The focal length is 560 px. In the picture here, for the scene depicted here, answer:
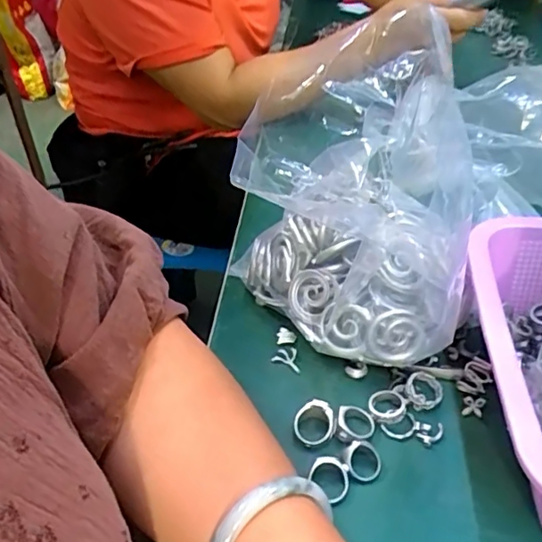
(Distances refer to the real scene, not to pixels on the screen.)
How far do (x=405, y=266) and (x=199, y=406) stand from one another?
0.160 metres

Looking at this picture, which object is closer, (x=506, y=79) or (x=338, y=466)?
(x=338, y=466)

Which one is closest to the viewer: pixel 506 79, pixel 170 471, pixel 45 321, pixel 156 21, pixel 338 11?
pixel 45 321

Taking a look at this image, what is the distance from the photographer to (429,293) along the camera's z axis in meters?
0.357

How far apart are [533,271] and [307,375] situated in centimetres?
17.7

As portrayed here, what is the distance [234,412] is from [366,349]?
11.3 centimetres

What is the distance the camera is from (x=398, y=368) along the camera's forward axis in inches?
14.64

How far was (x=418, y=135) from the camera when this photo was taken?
1.584ft

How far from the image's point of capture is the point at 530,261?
0.391 m

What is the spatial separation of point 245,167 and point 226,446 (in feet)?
0.485

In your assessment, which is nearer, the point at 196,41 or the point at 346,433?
the point at 346,433

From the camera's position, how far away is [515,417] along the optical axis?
0.258 m

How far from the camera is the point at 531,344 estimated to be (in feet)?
1.262

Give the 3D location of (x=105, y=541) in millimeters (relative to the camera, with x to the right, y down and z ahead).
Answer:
(-64, 104, 214)

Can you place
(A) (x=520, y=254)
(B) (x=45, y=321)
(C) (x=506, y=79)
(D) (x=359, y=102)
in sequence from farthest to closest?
(C) (x=506, y=79)
(A) (x=520, y=254)
(D) (x=359, y=102)
(B) (x=45, y=321)

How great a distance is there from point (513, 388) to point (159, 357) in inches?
7.17

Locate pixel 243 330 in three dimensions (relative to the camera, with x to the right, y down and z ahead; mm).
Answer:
(-21, 45, 425)

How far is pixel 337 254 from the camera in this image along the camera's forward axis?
39.1cm

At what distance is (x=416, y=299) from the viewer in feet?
1.192

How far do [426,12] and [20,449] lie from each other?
0.635 m

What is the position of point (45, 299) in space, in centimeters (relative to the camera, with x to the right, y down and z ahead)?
(-9.5, 1.2, 23.5)

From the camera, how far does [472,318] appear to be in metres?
0.417
